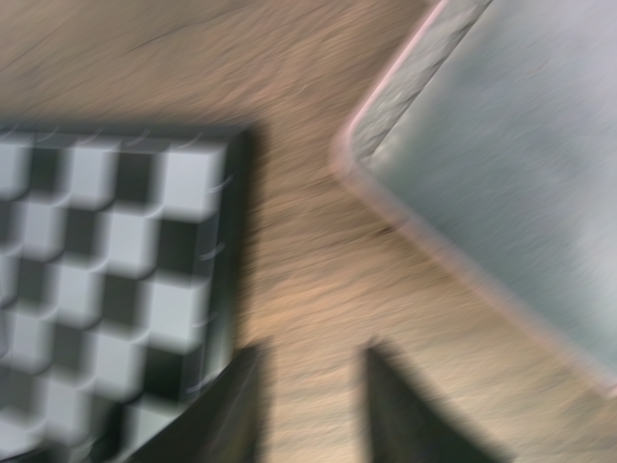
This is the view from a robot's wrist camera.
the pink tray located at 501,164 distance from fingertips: 11.5 centimeters
